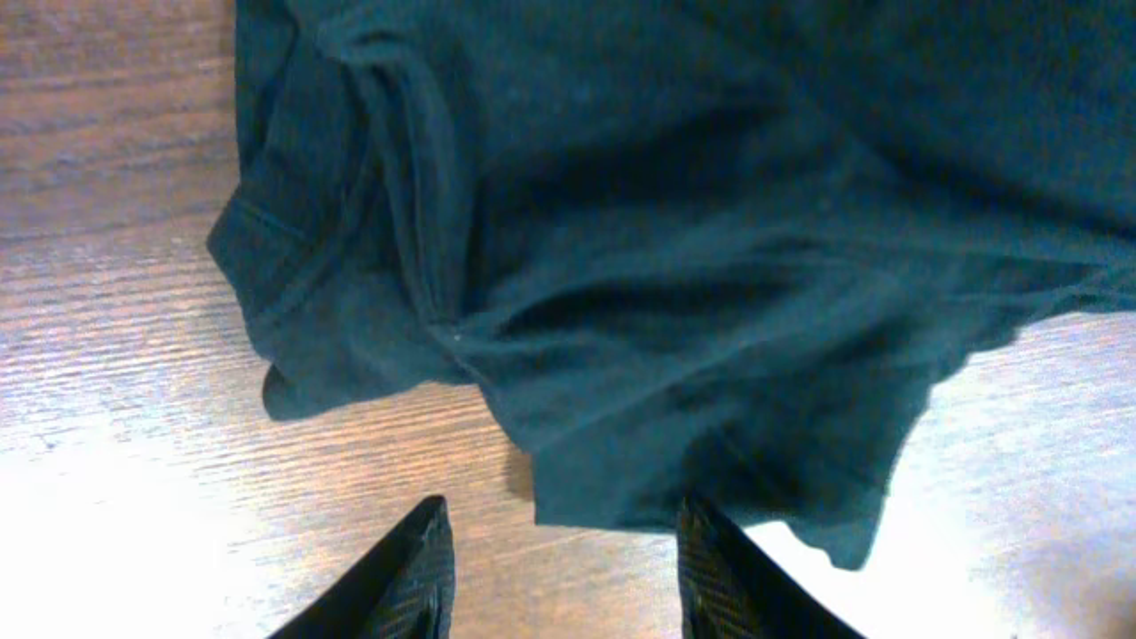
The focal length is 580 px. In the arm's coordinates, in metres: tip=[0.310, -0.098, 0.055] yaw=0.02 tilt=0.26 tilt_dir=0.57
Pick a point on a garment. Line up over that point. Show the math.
Garment: pixel (687, 219)
Going straight down, the gripper lands at: (525, 410)
Error right in the picture ≈ 0.036 m
Error up in the picture ≈ 0.044 m
Picture right, in the arm's axes = (cos(yaw), sin(yaw)) = (cos(0.02), sin(0.02)) = (1.000, 0.020)
Picture up, in the arm's axes = (-sin(yaw), cos(yaw)) = (-0.020, 1.000)
Move = error right * picture right + error up * picture up = 0.036 * (1.000, 0.020) + 0.044 * (-0.020, 1.000) = (0.035, 0.045) m
Goal = tip + move = (0.310, -0.098) + (0.035, 0.045) = (0.345, -0.053) m
Length of the move = sqrt(0.035^2 + 0.045^2) = 0.057 m
Lined up already (within 0.02 m)? 0.057 >= 0.02, so no
